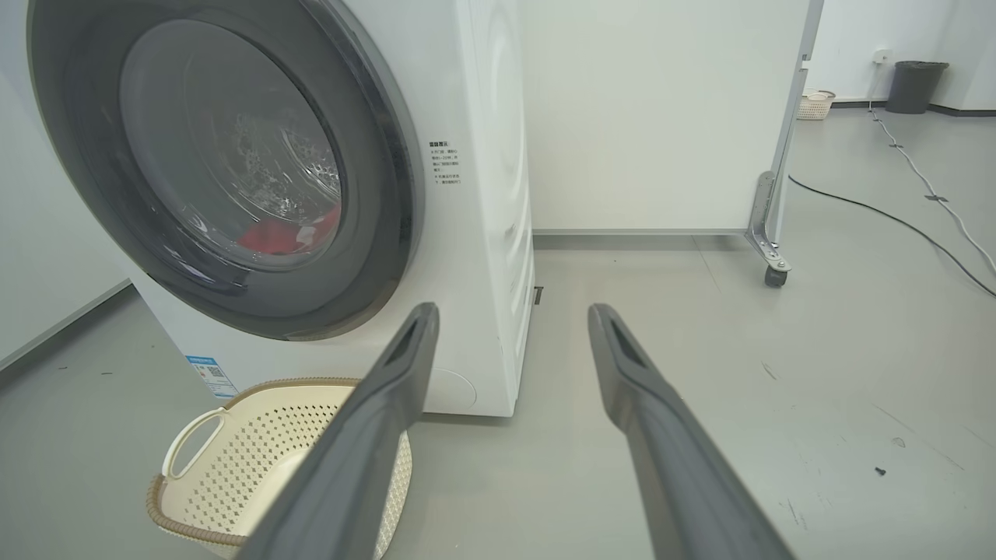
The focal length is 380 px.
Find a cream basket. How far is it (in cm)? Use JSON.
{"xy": [208, 500], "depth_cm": 49.9}
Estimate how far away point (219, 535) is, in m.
0.393
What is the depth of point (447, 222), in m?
0.440
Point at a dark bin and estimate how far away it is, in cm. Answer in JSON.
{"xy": [900, 102], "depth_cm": 211.2}
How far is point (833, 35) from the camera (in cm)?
211.9
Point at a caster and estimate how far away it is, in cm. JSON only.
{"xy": [776, 277], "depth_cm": 88.0}
